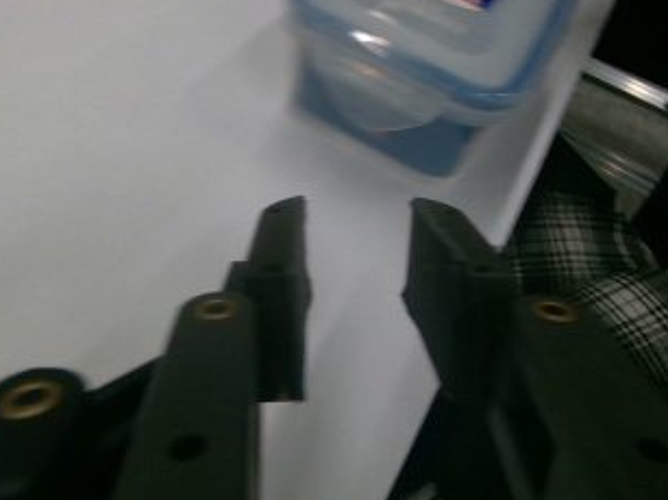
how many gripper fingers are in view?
There are two gripper fingers in view.
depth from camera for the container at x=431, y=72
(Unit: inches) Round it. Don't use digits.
Six inches.
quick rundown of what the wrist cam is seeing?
A clear and blue plastic container with a lid sits on a flat surface near its edge, beyond the open gripper. Black-and-white plaid fabric and some metal trim show past the edge on the right. The image is a bit blurry.
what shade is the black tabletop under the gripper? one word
White
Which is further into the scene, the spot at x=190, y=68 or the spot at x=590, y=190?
The spot at x=590, y=190.
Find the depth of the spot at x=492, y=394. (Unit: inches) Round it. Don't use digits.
Three inches.
